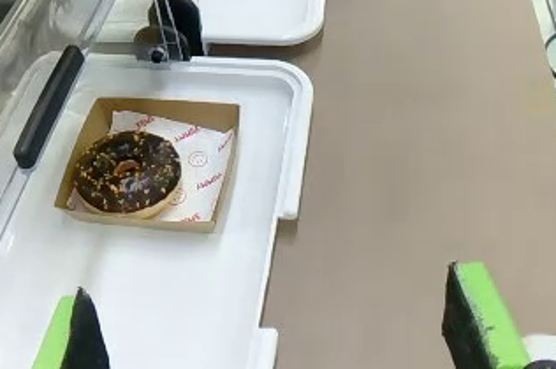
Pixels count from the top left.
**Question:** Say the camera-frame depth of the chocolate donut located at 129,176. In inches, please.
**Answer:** About 21.4in.

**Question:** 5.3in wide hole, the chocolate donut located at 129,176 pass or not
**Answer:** Yes.

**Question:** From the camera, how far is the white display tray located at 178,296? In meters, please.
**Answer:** About 0.480m.

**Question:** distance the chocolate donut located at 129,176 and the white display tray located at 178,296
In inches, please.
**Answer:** About 4.6in.

